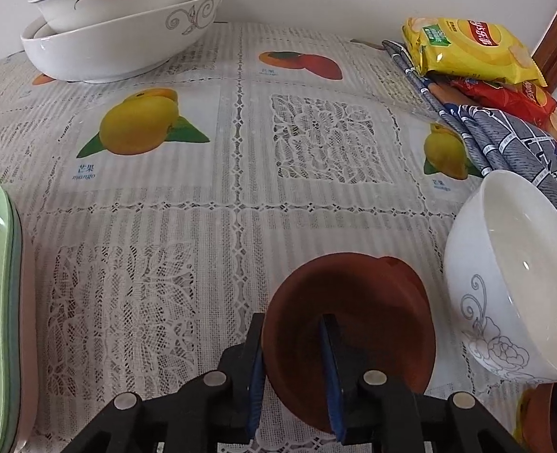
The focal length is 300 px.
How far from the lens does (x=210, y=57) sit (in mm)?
240

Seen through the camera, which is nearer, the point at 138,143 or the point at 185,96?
the point at 138,143

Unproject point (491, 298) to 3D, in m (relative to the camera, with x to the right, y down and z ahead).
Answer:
(0.084, 0.027, 0.092)

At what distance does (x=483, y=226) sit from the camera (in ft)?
0.33

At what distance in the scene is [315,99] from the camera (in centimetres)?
22.3

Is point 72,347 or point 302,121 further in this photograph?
point 302,121

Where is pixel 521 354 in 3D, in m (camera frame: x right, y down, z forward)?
(0.098, 0.050, 0.080)

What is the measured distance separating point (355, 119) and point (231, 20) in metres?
0.24

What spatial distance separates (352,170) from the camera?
0.19 meters

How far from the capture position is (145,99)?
0.604 ft

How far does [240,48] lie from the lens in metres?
0.26

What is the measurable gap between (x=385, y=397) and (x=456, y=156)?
0.23m

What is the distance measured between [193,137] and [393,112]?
0.567 ft

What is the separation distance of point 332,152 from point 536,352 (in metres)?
0.17

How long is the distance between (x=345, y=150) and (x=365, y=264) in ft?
0.36

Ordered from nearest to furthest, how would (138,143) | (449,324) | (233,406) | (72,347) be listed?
1. (233,406)
2. (72,347)
3. (449,324)
4. (138,143)

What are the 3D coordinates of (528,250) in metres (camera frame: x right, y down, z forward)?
(0.162, 0.012, 0.140)

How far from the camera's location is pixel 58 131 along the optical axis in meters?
0.17

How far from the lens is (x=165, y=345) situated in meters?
0.11

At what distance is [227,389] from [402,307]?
76mm

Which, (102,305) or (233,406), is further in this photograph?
(102,305)

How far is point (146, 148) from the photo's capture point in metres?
0.17

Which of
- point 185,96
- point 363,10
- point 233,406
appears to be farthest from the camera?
point 363,10
